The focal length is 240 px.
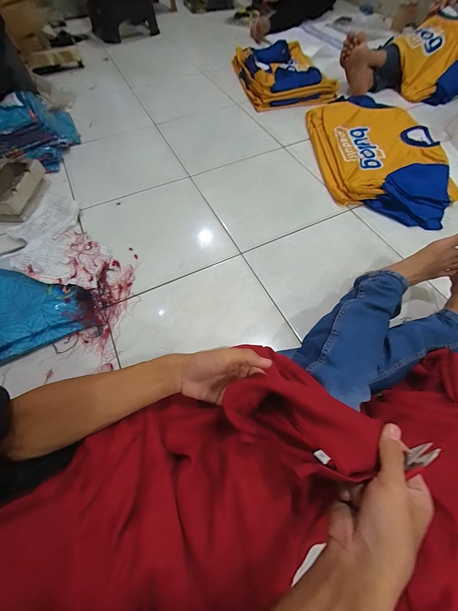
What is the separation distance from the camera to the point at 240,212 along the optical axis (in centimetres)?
76.5

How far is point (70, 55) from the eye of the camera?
1.106m

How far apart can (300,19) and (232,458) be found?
201.0 centimetres

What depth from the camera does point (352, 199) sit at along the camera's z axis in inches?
28.96

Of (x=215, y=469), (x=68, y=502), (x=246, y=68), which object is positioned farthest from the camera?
(x=246, y=68)

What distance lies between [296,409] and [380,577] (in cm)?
13.4

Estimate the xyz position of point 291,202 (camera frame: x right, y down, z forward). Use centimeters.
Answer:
(20.0, -32.8, 77.0)

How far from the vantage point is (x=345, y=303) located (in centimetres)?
48.1

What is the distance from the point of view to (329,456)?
238mm

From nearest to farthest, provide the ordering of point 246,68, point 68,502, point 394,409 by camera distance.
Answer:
1. point 68,502
2. point 394,409
3. point 246,68

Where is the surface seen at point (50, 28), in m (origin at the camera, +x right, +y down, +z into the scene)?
(-1.036, -1.606, 1.383)

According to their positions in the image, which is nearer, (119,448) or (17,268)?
(119,448)

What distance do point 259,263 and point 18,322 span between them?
2.010ft

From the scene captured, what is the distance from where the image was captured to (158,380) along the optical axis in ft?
1.056

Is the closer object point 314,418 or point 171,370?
point 314,418

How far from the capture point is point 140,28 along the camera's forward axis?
4.109 feet

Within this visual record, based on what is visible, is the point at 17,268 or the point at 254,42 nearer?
the point at 17,268

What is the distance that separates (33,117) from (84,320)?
29.05 inches

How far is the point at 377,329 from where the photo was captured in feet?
1.538

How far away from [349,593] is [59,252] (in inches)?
31.39

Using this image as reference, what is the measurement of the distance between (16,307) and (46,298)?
0.233ft

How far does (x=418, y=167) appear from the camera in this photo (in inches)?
27.24

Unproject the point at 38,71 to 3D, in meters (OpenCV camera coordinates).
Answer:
(-0.821, -1.007, 1.025)
